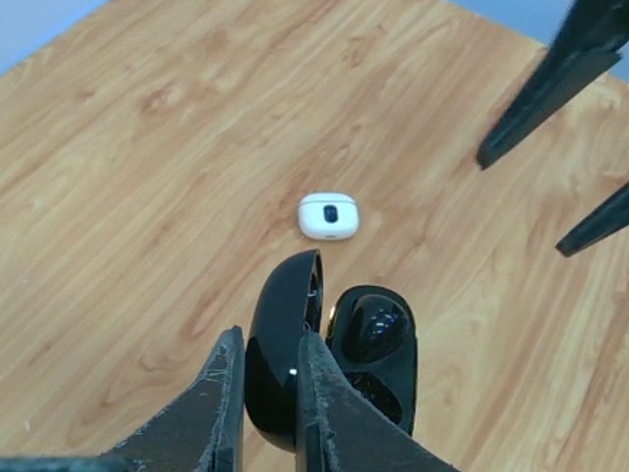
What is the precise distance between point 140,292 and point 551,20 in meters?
0.603

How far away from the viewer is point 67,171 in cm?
57.8

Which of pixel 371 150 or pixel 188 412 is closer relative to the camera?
pixel 188 412

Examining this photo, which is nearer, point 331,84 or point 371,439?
point 371,439

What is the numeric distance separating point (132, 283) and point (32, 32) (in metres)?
0.323

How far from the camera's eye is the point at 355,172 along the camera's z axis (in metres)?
0.619

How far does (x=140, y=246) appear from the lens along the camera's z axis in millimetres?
540

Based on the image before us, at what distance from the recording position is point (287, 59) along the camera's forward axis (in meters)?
0.703

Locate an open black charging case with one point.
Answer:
(372,355)

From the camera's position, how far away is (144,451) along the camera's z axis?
3.05 inches

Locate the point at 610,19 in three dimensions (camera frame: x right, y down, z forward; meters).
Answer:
(0.088, -0.064, 0.195)

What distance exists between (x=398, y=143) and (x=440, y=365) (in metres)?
0.244

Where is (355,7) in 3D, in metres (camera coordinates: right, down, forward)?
(0.048, -0.274, 0.773)

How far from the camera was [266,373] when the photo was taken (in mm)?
136

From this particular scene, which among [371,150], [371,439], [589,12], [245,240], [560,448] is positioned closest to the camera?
[371,439]

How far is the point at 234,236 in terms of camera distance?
0.558 meters

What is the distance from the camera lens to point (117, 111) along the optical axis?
62.8 cm

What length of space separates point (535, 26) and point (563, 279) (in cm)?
38.3
